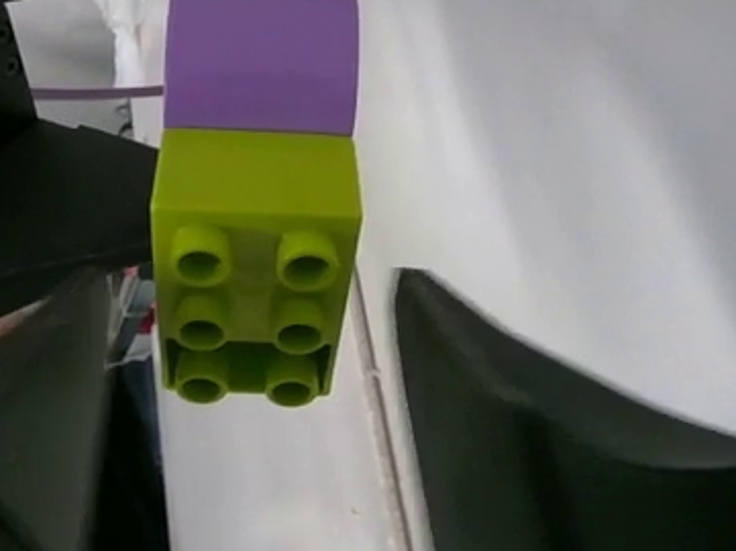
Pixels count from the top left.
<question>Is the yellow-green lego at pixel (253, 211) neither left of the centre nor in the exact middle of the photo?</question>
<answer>no</answer>
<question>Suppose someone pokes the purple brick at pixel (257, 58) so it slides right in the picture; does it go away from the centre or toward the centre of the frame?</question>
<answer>toward the centre</answer>
